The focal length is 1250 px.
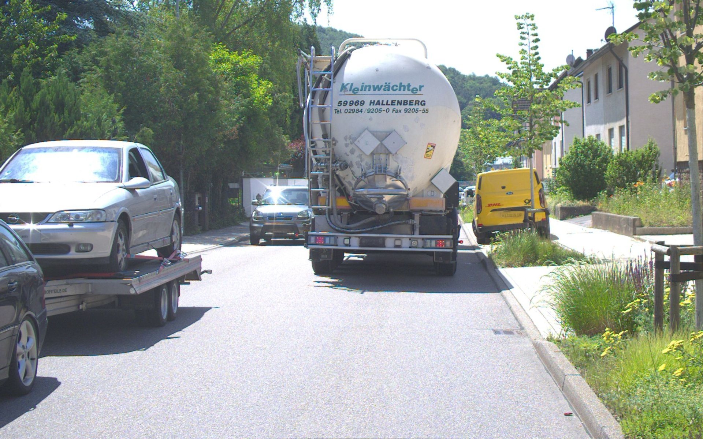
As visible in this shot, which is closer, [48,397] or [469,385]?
[48,397]

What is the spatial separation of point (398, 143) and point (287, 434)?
38.1ft

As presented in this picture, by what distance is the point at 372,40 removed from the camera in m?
19.8

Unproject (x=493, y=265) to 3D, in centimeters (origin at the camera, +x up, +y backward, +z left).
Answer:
(-100, -2514, -289)

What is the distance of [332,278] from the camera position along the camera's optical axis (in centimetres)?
2088

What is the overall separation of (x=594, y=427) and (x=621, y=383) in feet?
1.57

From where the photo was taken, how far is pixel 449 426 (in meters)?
8.27

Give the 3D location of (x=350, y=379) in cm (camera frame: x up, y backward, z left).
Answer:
(-133, -1019, -1)

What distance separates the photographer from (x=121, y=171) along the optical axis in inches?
521

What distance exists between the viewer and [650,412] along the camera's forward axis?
7.77 m

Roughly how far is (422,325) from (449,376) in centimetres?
380

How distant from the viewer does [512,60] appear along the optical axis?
82.3ft

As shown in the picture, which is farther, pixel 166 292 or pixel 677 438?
pixel 166 292

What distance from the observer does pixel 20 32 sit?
3525cm

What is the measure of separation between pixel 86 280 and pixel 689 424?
6.79 m

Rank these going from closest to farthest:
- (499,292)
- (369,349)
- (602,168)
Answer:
(369,349) < (499,292) < (602,168)

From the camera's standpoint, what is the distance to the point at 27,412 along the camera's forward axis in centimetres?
846

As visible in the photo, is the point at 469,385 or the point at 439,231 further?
the point at 439,231

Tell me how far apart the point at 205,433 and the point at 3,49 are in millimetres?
29112

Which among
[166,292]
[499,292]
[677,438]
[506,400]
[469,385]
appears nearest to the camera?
[677,438]

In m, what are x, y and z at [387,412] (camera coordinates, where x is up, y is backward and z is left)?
(-1.36, -8.69, -0.26)

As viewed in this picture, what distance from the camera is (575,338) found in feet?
38.7

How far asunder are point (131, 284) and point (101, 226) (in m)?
0.69
